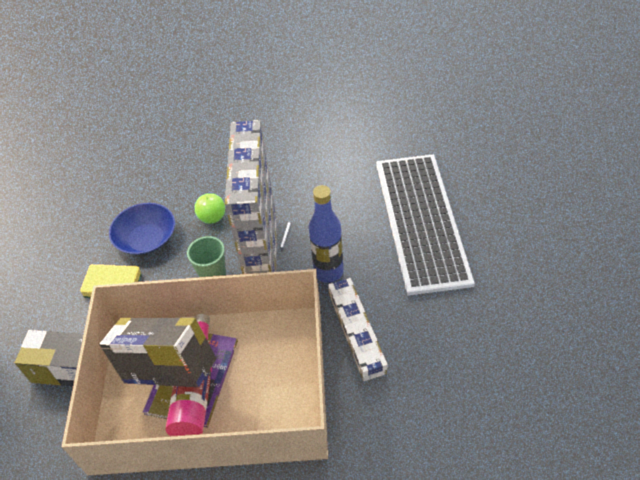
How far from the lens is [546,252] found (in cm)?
136.5

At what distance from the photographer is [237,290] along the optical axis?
49.52 inches

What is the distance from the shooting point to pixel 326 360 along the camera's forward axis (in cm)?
124.4

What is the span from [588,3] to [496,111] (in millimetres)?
531

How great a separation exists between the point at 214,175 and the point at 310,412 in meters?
0.623

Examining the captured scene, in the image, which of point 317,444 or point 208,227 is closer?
point 317,444

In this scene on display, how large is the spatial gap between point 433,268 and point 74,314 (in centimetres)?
70.7

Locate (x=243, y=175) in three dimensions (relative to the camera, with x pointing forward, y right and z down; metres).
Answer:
(1.153, -0.128, -0.108)

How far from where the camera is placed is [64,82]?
71.18 inches

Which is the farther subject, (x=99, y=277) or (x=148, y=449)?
(x=99, y=277)

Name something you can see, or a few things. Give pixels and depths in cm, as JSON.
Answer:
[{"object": "box", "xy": [251, 199], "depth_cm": 111.8}]

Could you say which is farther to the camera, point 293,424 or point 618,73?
point 618,73

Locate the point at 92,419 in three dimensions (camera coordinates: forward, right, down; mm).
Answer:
(1168, -387, 305)

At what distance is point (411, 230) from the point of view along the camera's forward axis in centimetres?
140.0

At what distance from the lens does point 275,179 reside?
153.8 cm

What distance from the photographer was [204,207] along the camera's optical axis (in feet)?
4.675

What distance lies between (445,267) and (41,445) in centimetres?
79.8

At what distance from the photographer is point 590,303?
1.285 metres
